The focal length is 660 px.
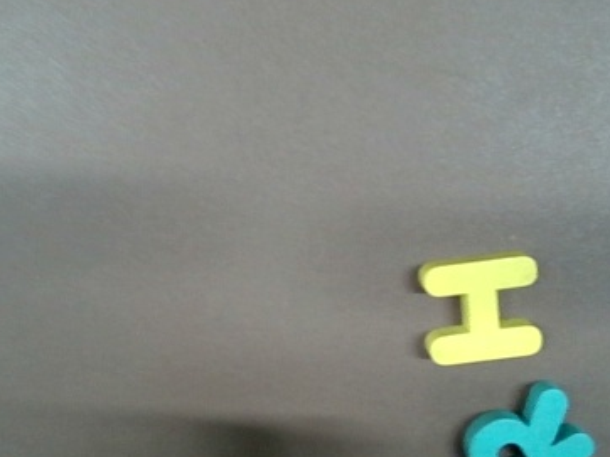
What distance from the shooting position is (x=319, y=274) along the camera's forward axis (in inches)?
7.61

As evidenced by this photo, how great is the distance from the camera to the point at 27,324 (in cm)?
19.4

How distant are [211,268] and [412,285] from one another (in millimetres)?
59

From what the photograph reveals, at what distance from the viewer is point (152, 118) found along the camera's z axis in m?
0.19

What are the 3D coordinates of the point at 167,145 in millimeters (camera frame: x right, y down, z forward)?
(-40, -24, 189)

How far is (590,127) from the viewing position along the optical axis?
0.622 ft

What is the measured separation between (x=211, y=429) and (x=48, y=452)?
0.05 meters

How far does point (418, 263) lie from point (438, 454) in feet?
0.20

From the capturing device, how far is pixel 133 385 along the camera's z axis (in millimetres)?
196

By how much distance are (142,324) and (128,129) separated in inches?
2.28

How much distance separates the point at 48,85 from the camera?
0.19m

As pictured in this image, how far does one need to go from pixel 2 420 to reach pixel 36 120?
93 millimetres

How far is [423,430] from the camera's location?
0.20m

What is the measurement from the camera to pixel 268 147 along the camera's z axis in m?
0.19

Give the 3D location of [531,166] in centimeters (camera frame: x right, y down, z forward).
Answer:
(6.4, -1.8, 19.1)

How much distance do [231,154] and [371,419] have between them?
0.296 feet

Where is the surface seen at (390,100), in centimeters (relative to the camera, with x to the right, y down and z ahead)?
(2.4, -3.6, 18.9)

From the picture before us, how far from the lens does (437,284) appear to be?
0.610 ft
